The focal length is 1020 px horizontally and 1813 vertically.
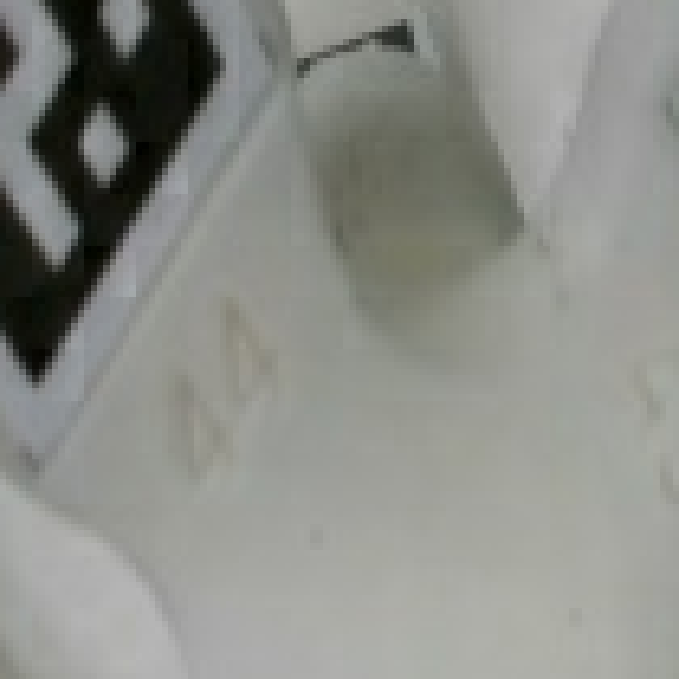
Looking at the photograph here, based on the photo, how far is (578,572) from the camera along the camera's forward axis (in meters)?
0.082

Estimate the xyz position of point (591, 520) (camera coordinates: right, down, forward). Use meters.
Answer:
(0.020, 0.008, 0.082)

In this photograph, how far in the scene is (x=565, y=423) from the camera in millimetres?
80

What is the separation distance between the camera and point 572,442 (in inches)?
3.15

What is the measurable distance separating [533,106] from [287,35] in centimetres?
12.7

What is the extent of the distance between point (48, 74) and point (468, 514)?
3.7cm

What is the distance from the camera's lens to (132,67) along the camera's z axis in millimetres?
72

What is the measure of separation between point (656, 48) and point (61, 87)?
4.3cm

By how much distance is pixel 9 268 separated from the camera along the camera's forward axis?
7.4 cm

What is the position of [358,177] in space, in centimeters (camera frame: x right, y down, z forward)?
(0.2, -0.9, 10.3)

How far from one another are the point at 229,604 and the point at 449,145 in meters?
0.048

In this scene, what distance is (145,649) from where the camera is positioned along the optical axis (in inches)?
8.44

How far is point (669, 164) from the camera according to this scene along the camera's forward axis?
0.251 feet

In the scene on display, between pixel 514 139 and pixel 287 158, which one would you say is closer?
pixel 287 158

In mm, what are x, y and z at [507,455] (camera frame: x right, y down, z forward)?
(13, 5, 80)

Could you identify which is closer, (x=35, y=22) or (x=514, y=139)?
(x=35, y=22)

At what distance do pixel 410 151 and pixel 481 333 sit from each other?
1.28 inches

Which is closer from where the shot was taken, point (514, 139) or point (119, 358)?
point (119, 358)

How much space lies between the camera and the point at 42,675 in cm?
21.4

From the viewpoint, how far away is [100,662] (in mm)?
215
